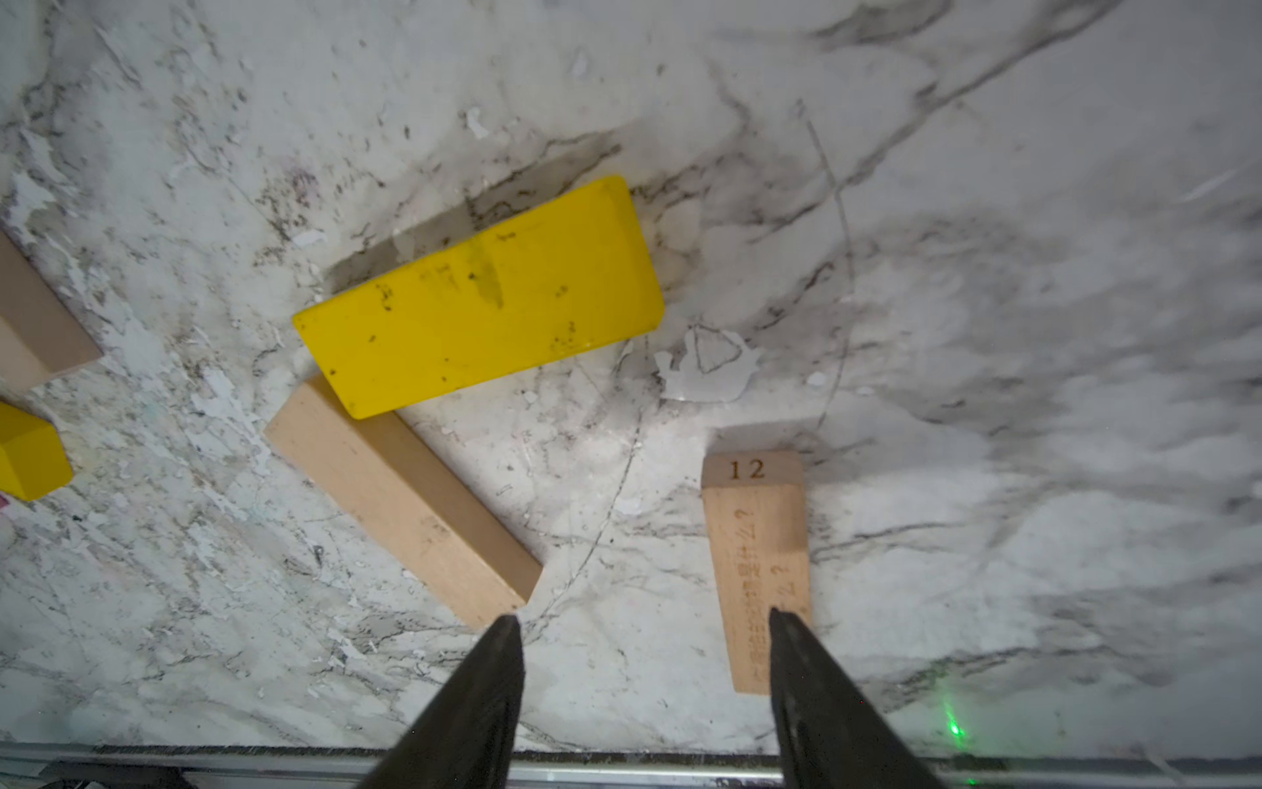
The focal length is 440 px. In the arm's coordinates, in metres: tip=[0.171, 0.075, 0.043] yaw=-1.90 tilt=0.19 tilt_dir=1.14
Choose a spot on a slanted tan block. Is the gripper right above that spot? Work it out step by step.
Slanted tan block: pixel (403, 498)
Spot straight below the gripper: (663, 510)
Error right in the picture ≈ -0.077 m
Error up in the picture ≈ 0.002 m
Picture right, in the arm's axes = (cos(yaw), sin(yaw)) = (cos(-1.90), sin(-1.90)) = (-0.323, -0.946)
Picture up, in the arm's axes = (-sin(yaw), cos(yaw)) = (0.946, -0.323)
Move = error right × picture right + error up × picture up = -0.077 × (-0.323, -0.946) + 0.002 × (0.946, -0.323) = (0.027, 0.072) m
Target = tip + move = (0.171, 0.075) + (0.027, 0.072) = (0.198, 0.147) m
Length of the move = √(0.027² + 0.072²) = 0.077 m
Lined up (within 0.02 m)? 0.077 ≥ 0.02, so no
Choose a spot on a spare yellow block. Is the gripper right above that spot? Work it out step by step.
Spare yellow block: pixel (477, 300)
Spot straight below the gripper: (663, 510)
Error right in the picture ≈ -0.042 m
Error up in the picture ≈ 0.061 m
Picture right, in the arm's axes = (cos(yaw), sin(yaw)) = (cos(-1.90), sin(-1.90)) = (-0.323, -0.946)
Picture up, in the arm's axes = (-sin(yaw), cos(yaw)) = (0.946, -0.323)
Move = error right × picture right + error up × picture up = -0.042 × (-0.323, -0.946) + 0.061 × (0.946, -0.323) = (0.071, 0.020) m
Target = tip + move = (0.171, 0.075) + (0.071, 0.020) = (0.242, 0.095) m
Length of the move = √(0.071² + 0.020²) = 0.074 m
Lined up (within 0.02 m)? 0.074 ≥ 0.02, so no
